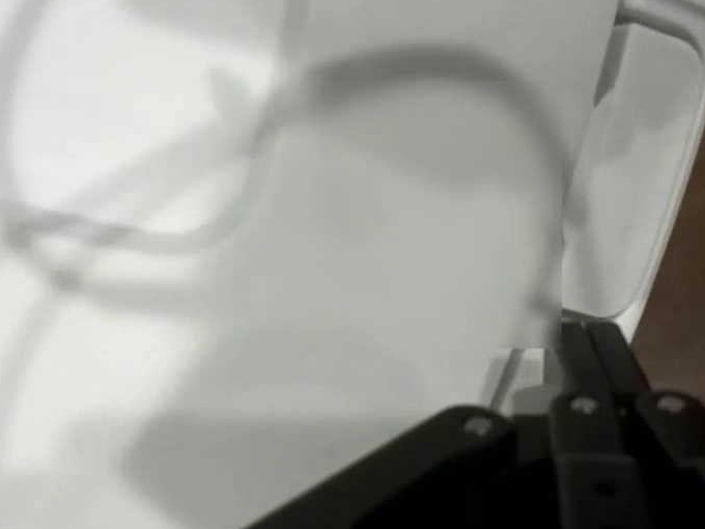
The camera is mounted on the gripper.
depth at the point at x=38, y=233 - 7.6 inches.
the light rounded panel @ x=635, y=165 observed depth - 8.5 inches.
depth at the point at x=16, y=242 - 7.6 inches.
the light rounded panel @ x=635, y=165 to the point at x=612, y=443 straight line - 5.0 inches.
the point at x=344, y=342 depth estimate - 8.1 inches.
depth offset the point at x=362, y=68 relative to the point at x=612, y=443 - 3.3 inches.
